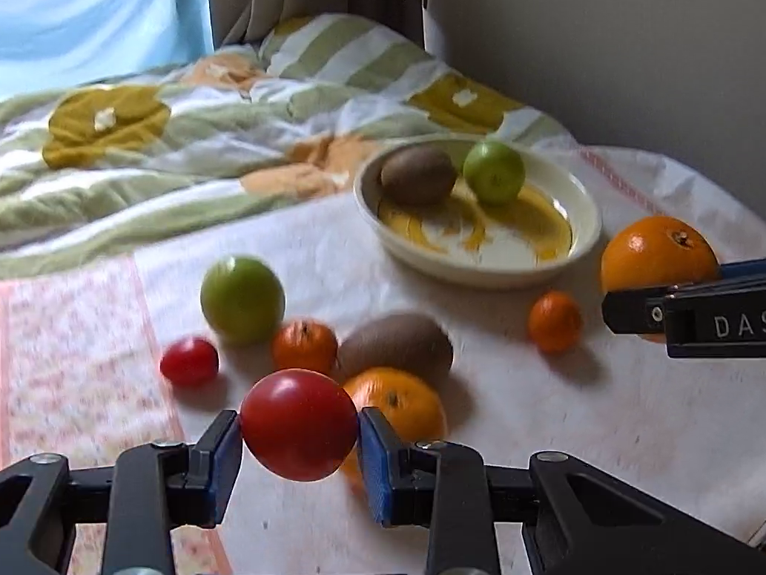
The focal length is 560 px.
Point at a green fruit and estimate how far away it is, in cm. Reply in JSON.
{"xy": [241, 289], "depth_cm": 32.9}
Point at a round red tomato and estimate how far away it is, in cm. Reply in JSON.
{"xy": [299, 420], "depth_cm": 13.6}
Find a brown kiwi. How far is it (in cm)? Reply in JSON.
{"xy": [402, 340], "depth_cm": 30.3}
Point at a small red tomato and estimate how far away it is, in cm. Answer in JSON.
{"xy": [191, 360], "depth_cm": 31.8}
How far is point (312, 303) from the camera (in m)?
0.38
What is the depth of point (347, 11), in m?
1.35
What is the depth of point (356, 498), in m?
0.27
